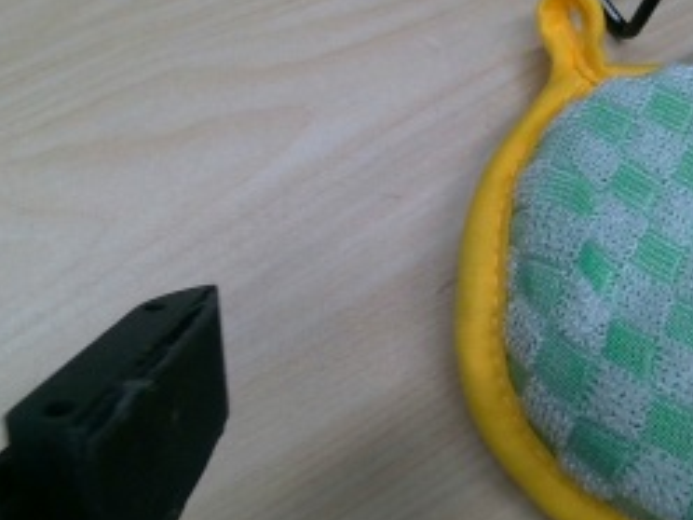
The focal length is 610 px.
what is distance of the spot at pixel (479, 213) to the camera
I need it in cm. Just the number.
13.6
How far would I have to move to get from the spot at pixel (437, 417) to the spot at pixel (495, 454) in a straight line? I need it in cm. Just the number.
1.7
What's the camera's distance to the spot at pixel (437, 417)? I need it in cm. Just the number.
13.8
